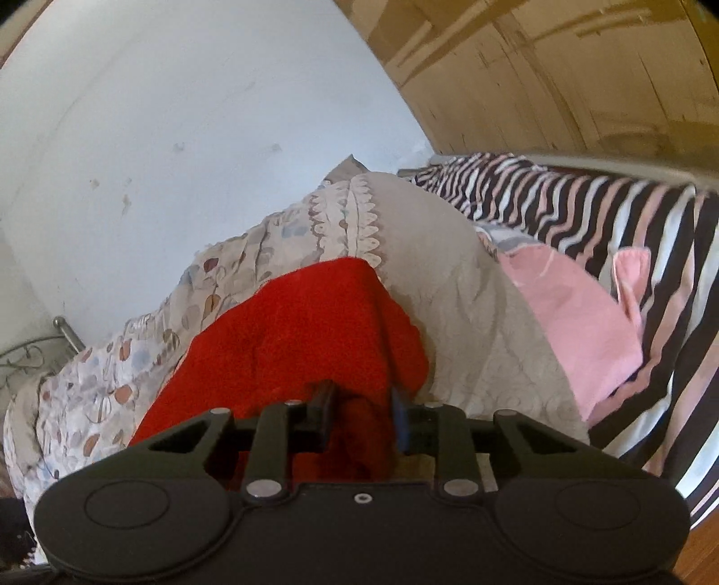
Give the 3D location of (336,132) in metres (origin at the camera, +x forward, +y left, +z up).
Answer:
(1.349, 0.122, 0.793)

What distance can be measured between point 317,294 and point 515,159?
0.449m

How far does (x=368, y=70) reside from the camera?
4.057ft

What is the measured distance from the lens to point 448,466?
0.208 ft

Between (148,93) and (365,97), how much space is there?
106.0cm

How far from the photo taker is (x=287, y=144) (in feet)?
4.416

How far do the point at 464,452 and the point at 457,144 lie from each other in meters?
1.314

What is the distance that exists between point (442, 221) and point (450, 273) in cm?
17.0

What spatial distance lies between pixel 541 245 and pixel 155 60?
1816mm

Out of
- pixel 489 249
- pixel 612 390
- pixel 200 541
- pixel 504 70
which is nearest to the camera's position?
pixel 200 541

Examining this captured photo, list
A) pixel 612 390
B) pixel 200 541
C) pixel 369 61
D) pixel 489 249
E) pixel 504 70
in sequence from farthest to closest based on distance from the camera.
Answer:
pixel 369 61, pixel 504 70, pixel 489 249, pixel 612 390, pixel 200 541

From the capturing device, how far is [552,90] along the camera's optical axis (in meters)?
0.495

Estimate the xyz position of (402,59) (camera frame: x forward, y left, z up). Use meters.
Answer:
(1.009, -0.148, 0.952)

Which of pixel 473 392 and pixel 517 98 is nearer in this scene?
pixel 473 392

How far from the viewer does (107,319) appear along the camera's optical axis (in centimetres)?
154.1

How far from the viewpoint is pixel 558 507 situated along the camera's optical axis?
0.046 meters

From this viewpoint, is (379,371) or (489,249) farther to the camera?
(489,249)

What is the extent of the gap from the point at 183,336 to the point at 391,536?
68.8cm

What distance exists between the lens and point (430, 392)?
0.183 m

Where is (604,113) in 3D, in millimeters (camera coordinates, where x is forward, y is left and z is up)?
(409, -432, 354)

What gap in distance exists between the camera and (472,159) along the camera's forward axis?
577 mm

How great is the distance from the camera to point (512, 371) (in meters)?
0.165
